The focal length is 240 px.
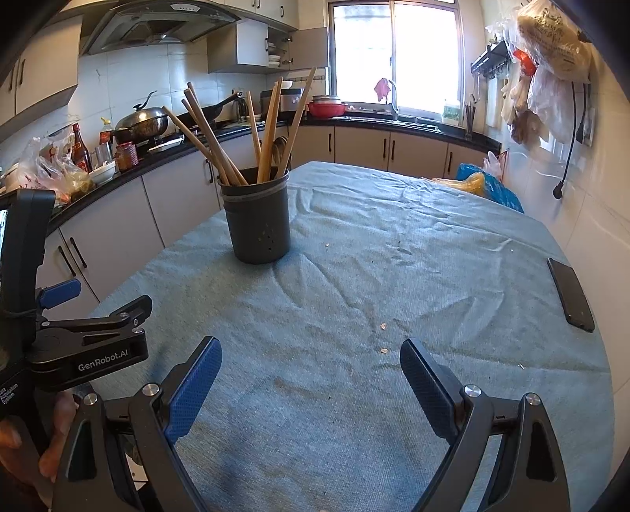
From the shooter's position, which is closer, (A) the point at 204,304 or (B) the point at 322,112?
(A) the point at 204,304

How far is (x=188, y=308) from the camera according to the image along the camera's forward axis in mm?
231

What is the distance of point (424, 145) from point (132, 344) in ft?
5.182

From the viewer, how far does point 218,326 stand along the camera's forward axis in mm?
215

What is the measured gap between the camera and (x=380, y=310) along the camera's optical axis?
0.758ft

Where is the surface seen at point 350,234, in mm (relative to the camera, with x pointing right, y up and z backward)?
(57, 53, -339)

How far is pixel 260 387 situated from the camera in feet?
0.553

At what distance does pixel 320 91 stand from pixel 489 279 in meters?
2.155

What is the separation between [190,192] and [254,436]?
1.107m

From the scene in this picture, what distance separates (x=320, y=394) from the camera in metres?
0.165

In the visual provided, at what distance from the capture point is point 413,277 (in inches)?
10.53

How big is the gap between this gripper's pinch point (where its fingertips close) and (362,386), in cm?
7.7

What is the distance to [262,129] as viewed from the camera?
1.281 metres

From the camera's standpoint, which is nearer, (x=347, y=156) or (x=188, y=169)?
(x=188, y=169)

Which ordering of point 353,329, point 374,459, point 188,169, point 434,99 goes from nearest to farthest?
point 374,459
point 353,329
point 188,169
point 434,99

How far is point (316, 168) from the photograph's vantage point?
0.600 meters

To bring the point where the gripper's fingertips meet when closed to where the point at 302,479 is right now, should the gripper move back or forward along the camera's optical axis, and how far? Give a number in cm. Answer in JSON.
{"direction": "back", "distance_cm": 1.8}

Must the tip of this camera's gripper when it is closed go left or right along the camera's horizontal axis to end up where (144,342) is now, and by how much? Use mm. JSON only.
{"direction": "left", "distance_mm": 100}

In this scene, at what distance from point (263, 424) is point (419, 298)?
0.196m

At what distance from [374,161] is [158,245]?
4.401 ft

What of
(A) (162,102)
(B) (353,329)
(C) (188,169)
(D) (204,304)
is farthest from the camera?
(A) (162,102)

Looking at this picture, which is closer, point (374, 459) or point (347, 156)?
point (374, 459)

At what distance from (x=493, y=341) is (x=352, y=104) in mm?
2203

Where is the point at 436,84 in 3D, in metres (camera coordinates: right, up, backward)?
(1.017, 1.520, -1.313)

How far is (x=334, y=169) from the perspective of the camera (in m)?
0.589

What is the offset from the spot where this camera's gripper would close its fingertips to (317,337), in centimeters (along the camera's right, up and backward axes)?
(0.5, -2.1, -7.9)

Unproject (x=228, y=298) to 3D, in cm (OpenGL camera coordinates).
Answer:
(-8.6, -2.8, -24.5)
